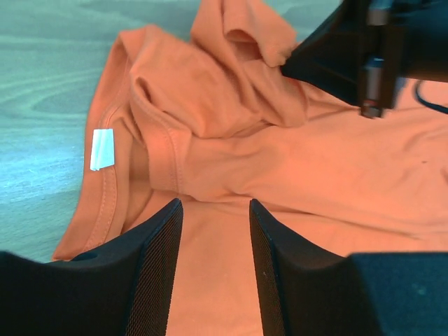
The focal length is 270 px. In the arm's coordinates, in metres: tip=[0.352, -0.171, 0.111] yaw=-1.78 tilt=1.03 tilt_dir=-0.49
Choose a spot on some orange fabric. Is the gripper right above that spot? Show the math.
Orange fabric: at (217, 132)
Where the gripper would land: (174, 198)
Offset right in the image ≈ 0.031 m
Offset up in the image ≈ 0.056 m
Image right, in the arm's axes = (cos(yaw), sin(yaw)) = (cos(-1.78), sin(-1.78)) = (-0.208, -0.978)
Image up, in the arm's axes = (-sin(yaw), cos(yaw)) = (0.978, -0.208)
Move = offset right × image right + offset up × image up = 0.031 × (-0.208, -0.978) + 0.056 × (0.978, -0.208) = (0.048, -0.042) m
Target = tip + move = (0.352, -0.171) + (0.048, -0.042) = (0.400, -0.213) m
Length of the move = √(0.048² + (-0.042)²) = 0.064 m
Lined up (within 0.02 m)? 0.064 ≥ 0.02, so no
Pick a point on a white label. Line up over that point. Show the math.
White label: at (101, 157)
Where the gripper would land: (174, 198)
Offset right in the image ≈ -0.058 m
Offset up in the image ≈ 0.029 m
Image right, in the arm's axes = (cos(yaw), sin(yaw)) = (cos(-1.78), sin(-1.78)) = (-0.208, -0.978)
Image up, in the arm's axes = (-sin(yaw), cos(yaw)) = (0.978, -0.208)
Move = offset right × image right + offset up × image up = -0.058 × (-0.208, -0.978) + 0.029 × (0.978, -0.208) = (0.040, 0.051) m
Target = tip + move = (0.352, -0.171) + (0.040, 0.051) = (0.392, -0.120) m
Length of the move = √(0.040² + 0.051²) = 0.065 m
Already lined up (within 0.02 m)? 0.065 ≥ 0.02, so no
